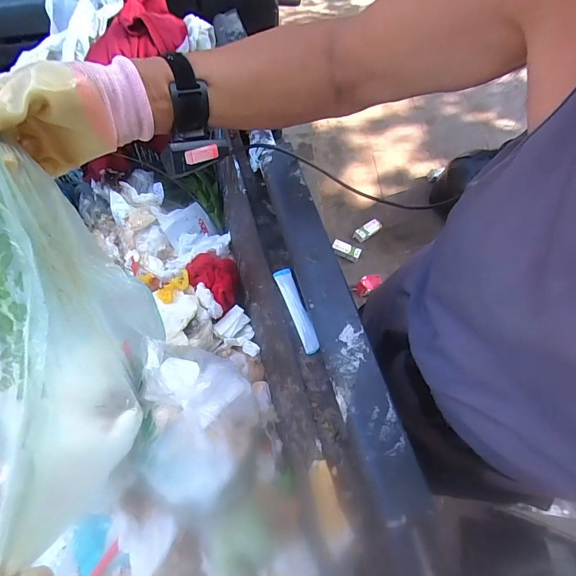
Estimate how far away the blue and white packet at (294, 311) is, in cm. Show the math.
Opposite edges: (280, 270), (315, 353)
Physical span ≈ 11.4 cm
Span in pixels = √((315 − 280)² + (353 − 270)²) = 90 px
Focal length ≈ 360 px
Distance = focal length × physical span ÷ span in pixels = 360 × 11.4 ÷ 90 = 45.6 cm
